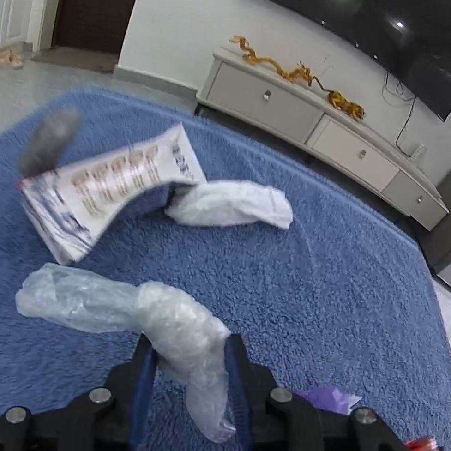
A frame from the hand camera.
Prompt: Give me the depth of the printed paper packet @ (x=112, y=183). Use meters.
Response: 0.166

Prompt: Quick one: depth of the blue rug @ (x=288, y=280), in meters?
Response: 0.222

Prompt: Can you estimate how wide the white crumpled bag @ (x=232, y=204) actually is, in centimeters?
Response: 3.8

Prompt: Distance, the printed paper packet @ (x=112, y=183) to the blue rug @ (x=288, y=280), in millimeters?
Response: 153

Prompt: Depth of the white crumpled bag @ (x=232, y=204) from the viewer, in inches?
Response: 8.4

